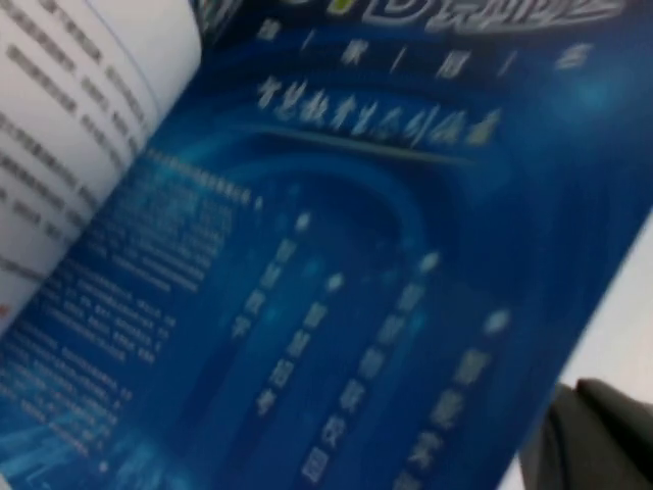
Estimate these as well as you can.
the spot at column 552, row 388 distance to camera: 11 cm
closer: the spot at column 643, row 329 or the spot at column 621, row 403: The spot at column 621, row 403
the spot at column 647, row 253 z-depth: 21 cm
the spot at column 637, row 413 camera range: 10 cm
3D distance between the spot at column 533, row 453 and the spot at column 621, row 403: 2 cm
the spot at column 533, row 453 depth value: 11 cm
